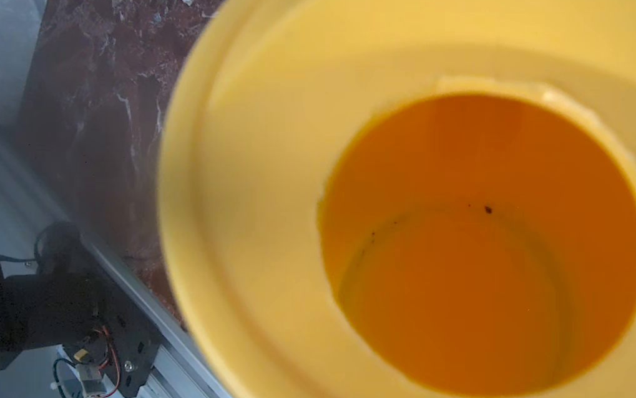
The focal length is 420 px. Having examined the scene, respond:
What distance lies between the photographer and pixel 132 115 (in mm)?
462

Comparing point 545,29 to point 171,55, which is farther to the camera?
point 171,55

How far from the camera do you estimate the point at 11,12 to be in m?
0.627

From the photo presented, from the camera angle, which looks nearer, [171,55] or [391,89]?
[391,89]

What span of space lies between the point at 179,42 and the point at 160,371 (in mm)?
275

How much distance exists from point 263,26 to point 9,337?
422mm

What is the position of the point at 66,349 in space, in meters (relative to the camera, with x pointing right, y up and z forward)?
(-0.255, -0.151, 0.497)

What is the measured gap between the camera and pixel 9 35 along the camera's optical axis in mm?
636

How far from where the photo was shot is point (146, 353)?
0.405 m

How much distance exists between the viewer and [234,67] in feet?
0.221

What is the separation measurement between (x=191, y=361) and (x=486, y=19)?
15.16 inches

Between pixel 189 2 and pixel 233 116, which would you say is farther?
pixel 189 2

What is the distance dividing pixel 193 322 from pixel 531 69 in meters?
0.053

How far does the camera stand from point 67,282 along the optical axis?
17.77 inches

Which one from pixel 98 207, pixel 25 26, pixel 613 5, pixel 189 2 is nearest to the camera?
pixel 613 5

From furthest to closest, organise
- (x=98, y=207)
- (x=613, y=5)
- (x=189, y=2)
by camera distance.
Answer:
(x=98, y=207)
(x=189, y=2)
(x=613, y=5)

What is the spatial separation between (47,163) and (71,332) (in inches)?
7.96

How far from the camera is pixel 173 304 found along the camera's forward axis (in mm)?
406

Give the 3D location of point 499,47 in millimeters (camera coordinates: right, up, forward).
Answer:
(25, 19, 56)

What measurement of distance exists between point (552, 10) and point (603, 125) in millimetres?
16

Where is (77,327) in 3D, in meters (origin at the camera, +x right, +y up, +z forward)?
(-0.216, -0.114, 0.440)

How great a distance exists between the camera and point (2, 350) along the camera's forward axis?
1.264 ft

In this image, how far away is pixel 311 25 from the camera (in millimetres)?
65
